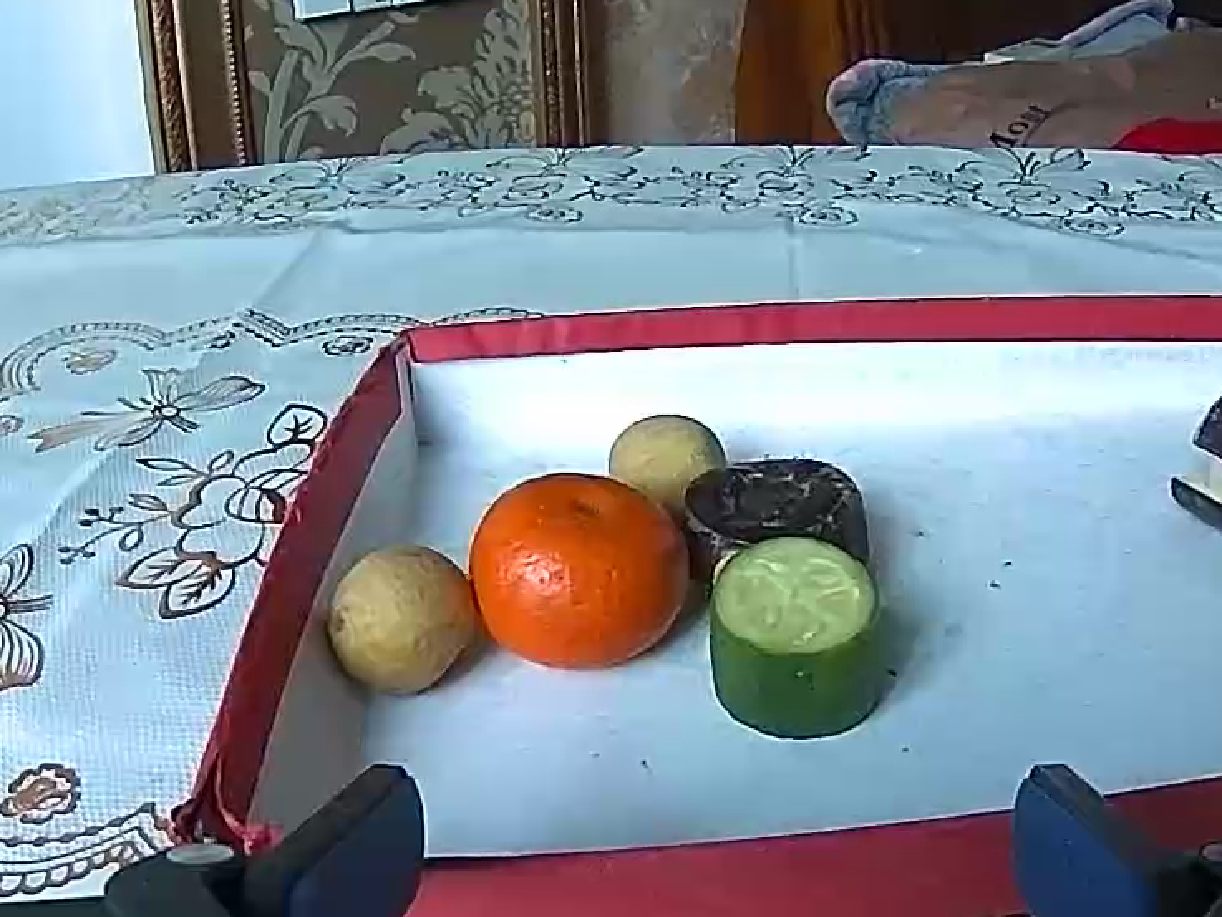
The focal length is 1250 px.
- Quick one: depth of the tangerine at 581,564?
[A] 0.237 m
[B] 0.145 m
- A
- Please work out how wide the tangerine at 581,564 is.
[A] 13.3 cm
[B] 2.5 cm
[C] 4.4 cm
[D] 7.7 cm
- C
